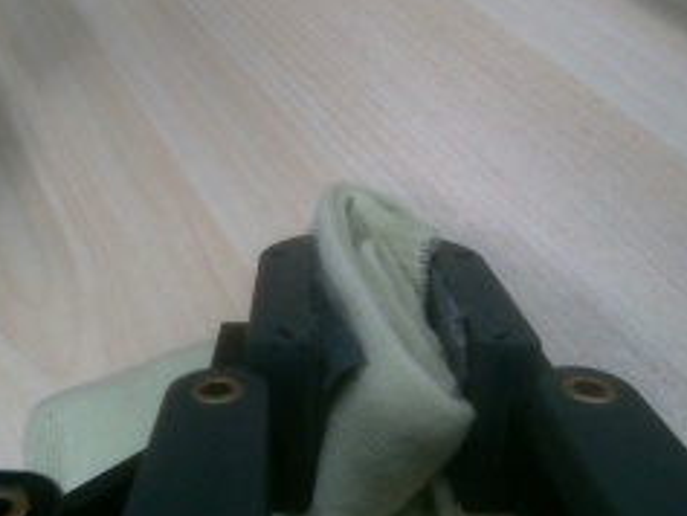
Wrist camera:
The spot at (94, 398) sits 0.11 meters from the camera.
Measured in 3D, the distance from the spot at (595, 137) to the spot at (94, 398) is 0.11 meters.
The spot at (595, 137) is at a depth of 0.13 meters.
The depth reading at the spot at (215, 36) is 0.18 meters.
